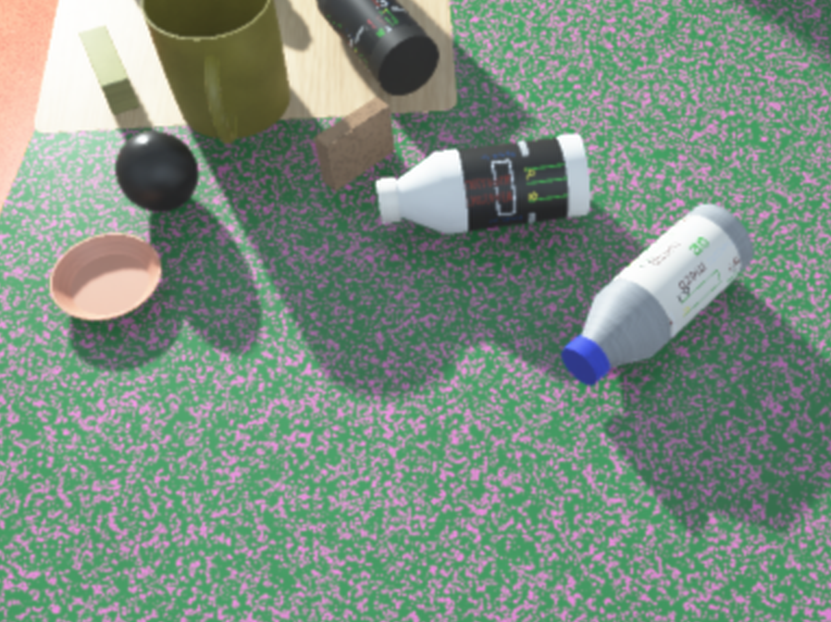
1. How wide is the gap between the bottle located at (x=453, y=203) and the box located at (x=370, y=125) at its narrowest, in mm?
39
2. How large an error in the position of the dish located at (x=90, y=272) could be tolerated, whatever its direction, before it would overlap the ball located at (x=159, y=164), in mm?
22
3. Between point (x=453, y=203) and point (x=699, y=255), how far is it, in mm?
170
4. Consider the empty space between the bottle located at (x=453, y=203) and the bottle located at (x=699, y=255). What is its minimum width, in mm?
57
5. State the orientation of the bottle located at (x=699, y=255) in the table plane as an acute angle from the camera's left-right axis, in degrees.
44
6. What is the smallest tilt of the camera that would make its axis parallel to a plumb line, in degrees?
36
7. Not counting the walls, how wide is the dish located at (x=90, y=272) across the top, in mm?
72
